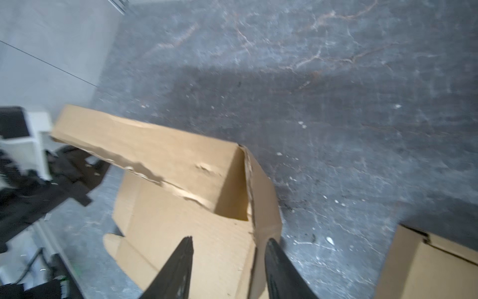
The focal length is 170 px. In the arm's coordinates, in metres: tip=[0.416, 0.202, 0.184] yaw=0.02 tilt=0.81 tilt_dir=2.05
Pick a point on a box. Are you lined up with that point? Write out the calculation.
Box: at (425, 278)
Going straight down, the gripper lands at: (275, 212)
Offset right in the image ≈ 0.129 m
Offset up in the image ≈ -0.040 m
Image right, in the arm's axes = (cos(yaw), sin(yaw)) = (cos(0.02), sin(0.02)) = (1.000, 0.020)
Image up, in the arm's axes = (-sin(yaw), cos(yaw)) = (-0.020, 1.000)
Move = offset right · image right + offset up · image up = 0.129 · (1.000, 0.020) + (-0.040) · (-0.020, 1.000) = (0.130, -0.037) m
Target = tip + move = (0.416, 0.202) + (0.130, -0.037) = (0.546, 0.165) m
Distance to move = √(0.130² + (-0.037)²) = 0.135 m
Lined up (within 0.02 m)? 0.135 ≥ 0.02, so no
